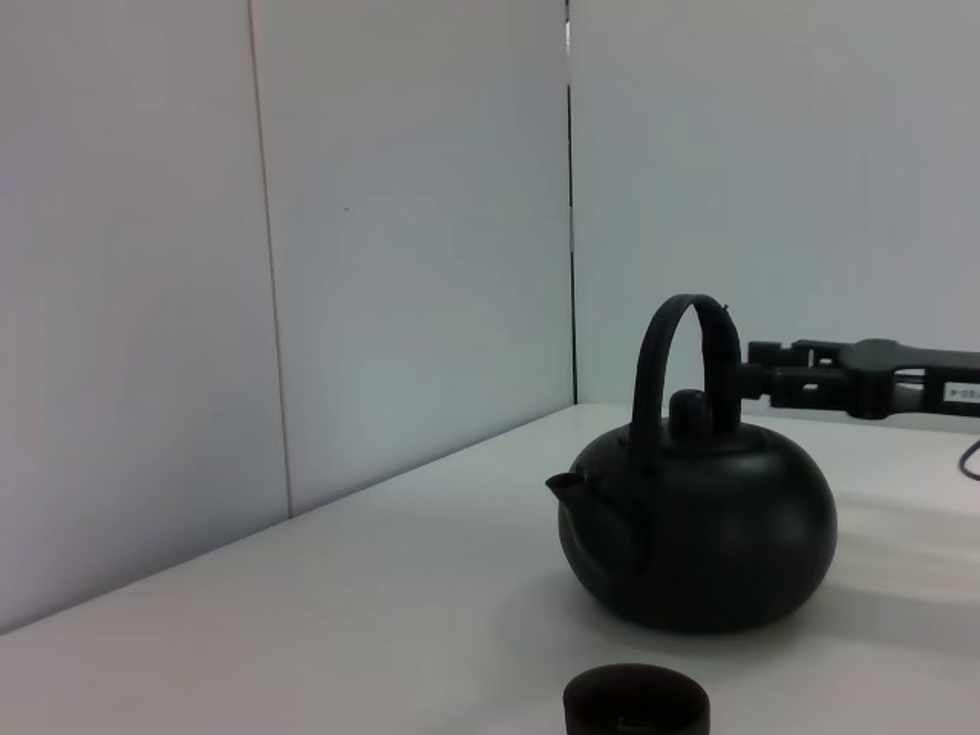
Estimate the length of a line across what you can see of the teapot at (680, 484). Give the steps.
Real size ≈ 11.8 cm
Edge pixels: (564, 552), (772, 432)
Apparent size = √((772 − 564)² + (552 − 432)²) = 240 px
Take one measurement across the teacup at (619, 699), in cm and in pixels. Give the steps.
Real size ≈ 5.1 cm
Edge pixels: (562, 699), (708, 699)
Apparent size = 708 − 562 = 146 px
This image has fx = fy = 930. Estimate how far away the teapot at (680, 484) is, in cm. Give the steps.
Distance from the camera = focal length × real size / apparent size = 930 × 11.8 / 240 = 45.7 cm
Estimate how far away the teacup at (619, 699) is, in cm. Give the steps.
Distance from the camera = focal length × real size / apparent size = 930 × 5.1 / 146 = 32.5 cm
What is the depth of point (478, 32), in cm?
80.5
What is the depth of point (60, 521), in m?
0.527
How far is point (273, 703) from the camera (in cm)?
40.5
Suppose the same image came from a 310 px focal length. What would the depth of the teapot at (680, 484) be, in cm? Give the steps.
Distance from the camera = focal length × real size / apparent size = 310 × 11.8 / 240 = 15.2 cm
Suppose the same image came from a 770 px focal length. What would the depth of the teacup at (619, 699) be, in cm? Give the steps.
Distance from the camera = focal length × real size / apparent size = 770 × 5.1 / 146 = 26.9 cm
